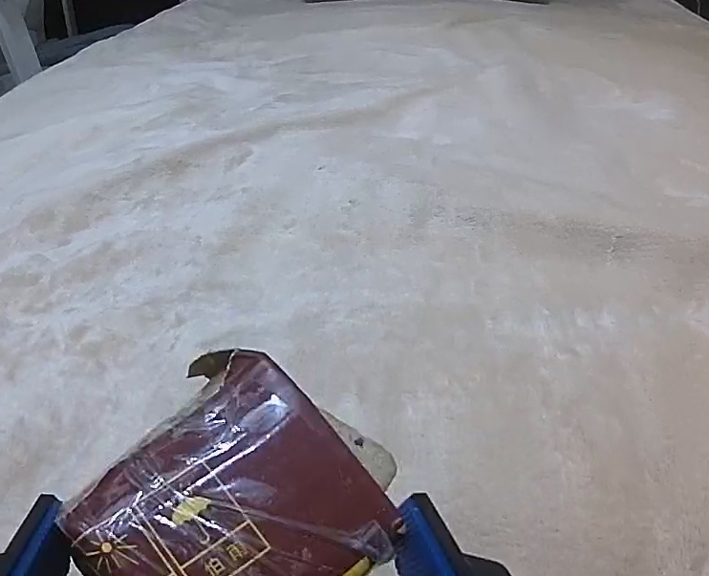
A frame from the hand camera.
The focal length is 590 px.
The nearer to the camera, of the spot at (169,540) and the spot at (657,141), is the spot at (169,540).
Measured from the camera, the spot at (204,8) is 135.7 cm away.
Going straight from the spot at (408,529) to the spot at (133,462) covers 5.5 cm.
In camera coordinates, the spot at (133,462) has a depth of 10.4 cm.
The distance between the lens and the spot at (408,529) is 10.7 cm.
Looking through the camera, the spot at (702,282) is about 27.4 cm away.
